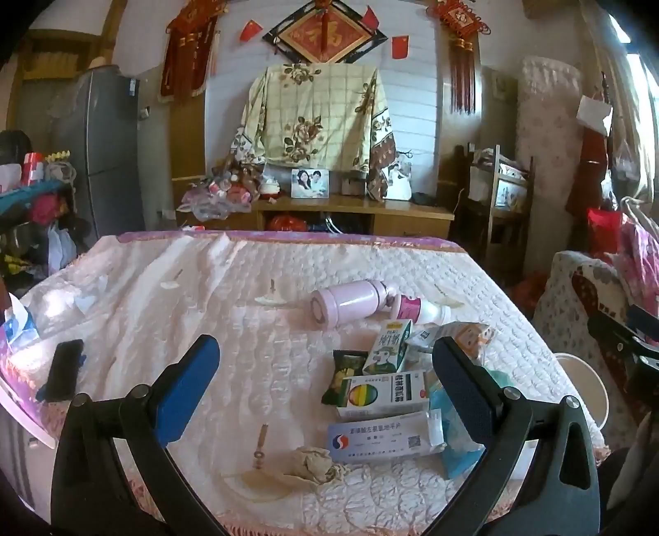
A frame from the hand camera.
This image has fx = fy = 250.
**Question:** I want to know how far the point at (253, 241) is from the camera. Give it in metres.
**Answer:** roughly 0.813m

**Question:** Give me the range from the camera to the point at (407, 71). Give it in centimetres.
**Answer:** roughly 135.8cm

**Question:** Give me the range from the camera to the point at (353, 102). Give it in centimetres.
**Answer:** roughly 138.5cm

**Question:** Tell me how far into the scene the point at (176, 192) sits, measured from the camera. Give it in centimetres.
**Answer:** roughly 178.0cm

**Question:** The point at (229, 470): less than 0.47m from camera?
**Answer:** yes

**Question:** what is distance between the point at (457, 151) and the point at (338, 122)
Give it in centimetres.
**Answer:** roughly 92.3cm

